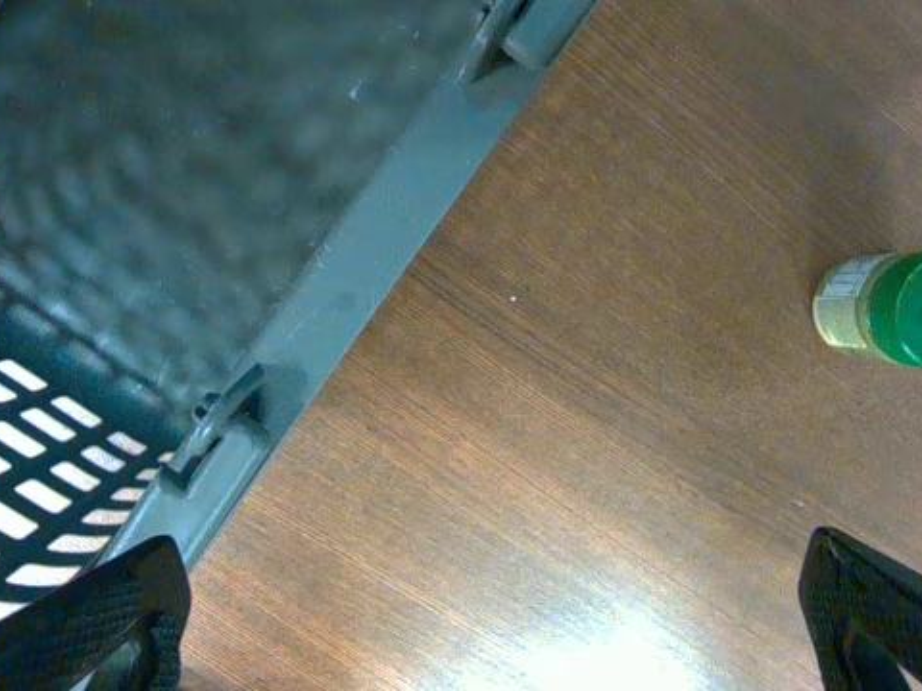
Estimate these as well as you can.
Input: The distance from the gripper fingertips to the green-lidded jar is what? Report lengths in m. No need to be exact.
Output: 0.34 m
